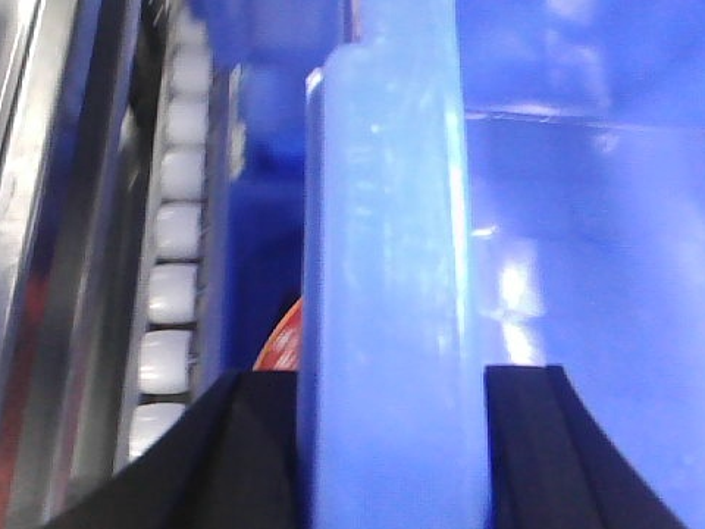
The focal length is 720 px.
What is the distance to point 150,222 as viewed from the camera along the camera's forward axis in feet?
1.32

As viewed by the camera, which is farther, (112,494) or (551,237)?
(551,237)

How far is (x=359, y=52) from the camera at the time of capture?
10.2 cm

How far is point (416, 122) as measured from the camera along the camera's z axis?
0.10 m

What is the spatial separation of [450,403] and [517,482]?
0.035 feet

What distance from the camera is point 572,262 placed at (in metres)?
0.30

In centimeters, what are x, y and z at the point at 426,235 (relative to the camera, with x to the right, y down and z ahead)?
(0.9, -0.4, 9.0)

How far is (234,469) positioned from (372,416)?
0.02 meters

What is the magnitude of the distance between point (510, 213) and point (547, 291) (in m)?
0.04

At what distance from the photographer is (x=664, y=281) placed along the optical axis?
0.30m

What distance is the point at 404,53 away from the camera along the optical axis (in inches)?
4.00

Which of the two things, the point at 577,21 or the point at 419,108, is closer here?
the point at 419,108

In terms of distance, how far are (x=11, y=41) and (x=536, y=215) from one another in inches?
12.30

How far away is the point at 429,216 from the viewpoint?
0.299 ft

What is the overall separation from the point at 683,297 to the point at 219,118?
258mm

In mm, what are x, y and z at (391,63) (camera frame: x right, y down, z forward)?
(5, -28, 101)

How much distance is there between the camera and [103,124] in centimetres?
40.5

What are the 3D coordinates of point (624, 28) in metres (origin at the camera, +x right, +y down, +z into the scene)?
(0.102, -0.089, 0.268)

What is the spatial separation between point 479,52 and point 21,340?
0.795 ft

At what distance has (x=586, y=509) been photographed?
0.254 ft

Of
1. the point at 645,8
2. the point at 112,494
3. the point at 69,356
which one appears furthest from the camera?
the point at 69,356

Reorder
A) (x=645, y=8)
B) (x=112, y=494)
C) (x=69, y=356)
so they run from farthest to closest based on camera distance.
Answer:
(x=69, y=356), (x=645, y=8), (x=112, y=494)
